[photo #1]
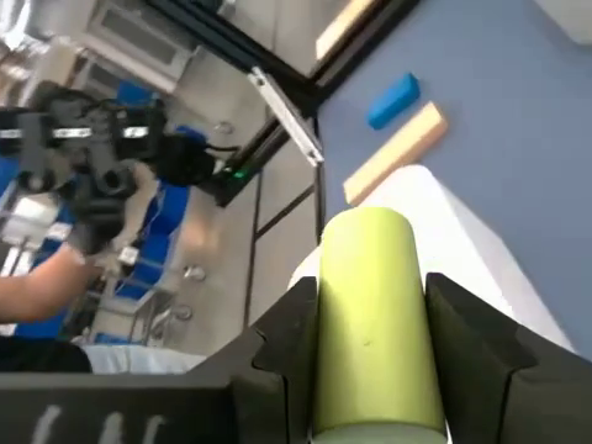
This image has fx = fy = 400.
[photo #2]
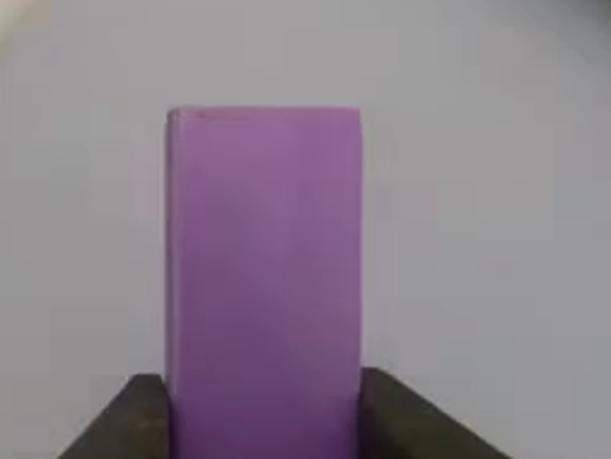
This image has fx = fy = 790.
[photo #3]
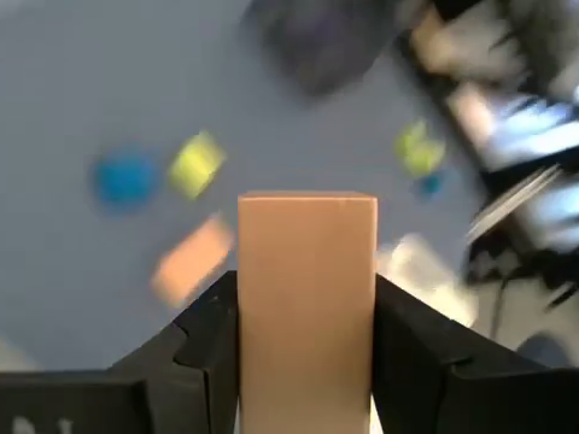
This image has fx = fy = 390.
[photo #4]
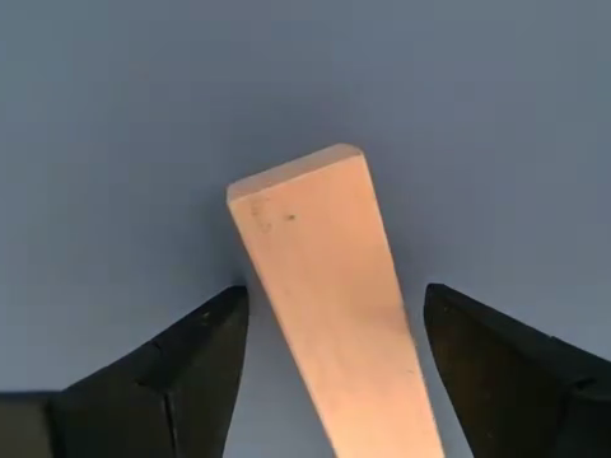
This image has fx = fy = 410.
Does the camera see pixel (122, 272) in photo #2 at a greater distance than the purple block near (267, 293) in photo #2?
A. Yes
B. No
A.
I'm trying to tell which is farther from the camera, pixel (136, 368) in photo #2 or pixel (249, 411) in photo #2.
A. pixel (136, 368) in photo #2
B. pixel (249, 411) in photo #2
A.
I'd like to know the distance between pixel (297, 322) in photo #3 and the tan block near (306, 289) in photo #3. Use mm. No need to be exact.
7 millimetres
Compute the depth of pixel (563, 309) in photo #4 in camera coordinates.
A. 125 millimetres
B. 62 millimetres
A.
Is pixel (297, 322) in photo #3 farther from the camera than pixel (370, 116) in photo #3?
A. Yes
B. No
B.
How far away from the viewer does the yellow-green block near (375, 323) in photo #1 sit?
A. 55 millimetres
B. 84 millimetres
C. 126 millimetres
B.
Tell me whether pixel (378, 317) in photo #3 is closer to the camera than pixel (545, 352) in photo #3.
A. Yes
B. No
A.
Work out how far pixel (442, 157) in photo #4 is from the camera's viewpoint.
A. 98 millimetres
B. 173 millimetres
A.
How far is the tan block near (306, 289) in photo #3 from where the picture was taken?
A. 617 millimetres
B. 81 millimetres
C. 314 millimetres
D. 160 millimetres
B.
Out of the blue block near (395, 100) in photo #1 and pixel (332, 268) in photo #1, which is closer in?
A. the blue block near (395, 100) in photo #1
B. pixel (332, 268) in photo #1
B.
